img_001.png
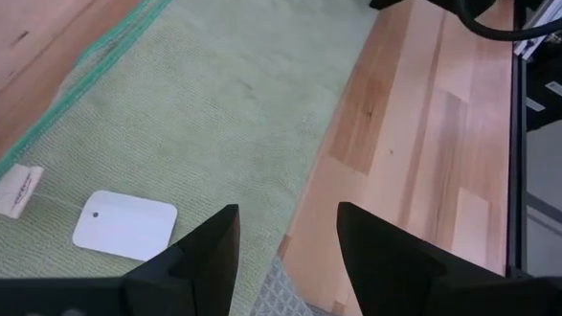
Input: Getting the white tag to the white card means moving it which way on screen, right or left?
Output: right
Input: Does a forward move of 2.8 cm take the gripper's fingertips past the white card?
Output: no
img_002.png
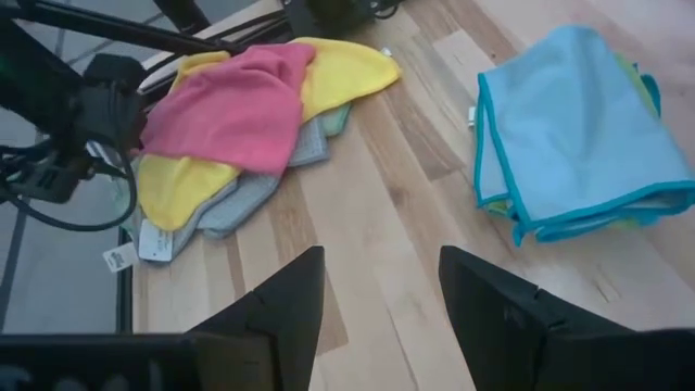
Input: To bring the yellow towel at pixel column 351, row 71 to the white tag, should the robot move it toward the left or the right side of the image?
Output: left
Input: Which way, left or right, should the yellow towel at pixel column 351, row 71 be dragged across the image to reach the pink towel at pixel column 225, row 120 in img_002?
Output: left
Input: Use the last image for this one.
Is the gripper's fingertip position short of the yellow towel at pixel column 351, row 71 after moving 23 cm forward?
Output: yes
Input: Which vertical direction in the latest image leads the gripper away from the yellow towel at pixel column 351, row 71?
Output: down
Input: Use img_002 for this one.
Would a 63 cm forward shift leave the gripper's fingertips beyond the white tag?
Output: yes
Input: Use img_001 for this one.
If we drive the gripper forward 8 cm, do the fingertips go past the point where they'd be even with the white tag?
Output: yes
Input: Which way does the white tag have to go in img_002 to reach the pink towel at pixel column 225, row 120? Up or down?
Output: up
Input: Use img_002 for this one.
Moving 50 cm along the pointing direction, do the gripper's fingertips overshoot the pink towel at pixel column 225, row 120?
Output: yes
